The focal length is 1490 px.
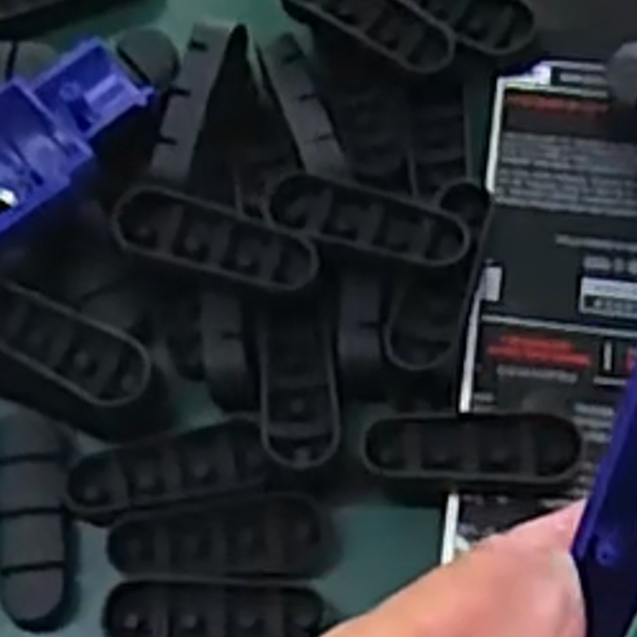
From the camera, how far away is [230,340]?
13.33 inches

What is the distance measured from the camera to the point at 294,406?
1.092 ft

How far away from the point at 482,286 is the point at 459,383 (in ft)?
0.082

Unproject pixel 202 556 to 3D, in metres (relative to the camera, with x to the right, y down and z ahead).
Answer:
(-0.026, 0.053, 0.330)

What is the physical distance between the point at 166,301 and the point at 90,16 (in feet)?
0.310

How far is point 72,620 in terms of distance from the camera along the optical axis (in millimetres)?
331

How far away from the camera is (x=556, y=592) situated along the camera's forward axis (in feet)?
0.770

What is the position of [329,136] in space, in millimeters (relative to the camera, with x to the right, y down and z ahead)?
(3, -44, 360)

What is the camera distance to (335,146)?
35.9cm

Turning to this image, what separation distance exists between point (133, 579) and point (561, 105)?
0.154 metres

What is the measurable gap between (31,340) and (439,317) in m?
0.093

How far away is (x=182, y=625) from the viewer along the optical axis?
0.325 metres

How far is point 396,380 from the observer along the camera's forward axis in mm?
338

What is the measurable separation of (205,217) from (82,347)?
0.136 feet

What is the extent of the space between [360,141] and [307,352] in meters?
0.061

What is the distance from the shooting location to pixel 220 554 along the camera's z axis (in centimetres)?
33.0

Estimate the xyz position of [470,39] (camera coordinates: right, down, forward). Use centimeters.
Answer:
(3.7, -6.9, 36.8)

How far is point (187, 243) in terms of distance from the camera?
34.5 cm
